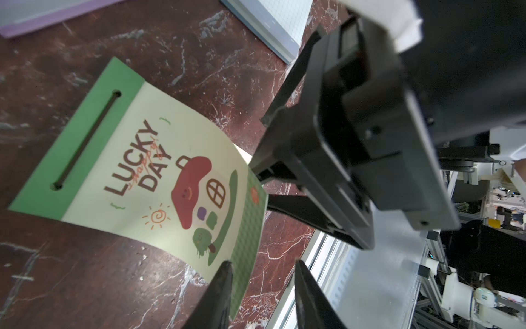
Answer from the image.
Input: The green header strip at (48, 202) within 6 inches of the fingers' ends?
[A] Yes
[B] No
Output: [A] Yes
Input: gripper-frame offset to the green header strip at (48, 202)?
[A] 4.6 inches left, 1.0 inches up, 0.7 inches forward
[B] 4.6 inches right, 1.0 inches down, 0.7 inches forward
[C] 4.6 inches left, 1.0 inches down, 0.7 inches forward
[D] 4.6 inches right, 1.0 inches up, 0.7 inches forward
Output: [A] 4.6 inches left, 1.0 inches up, 0.7 inches forward
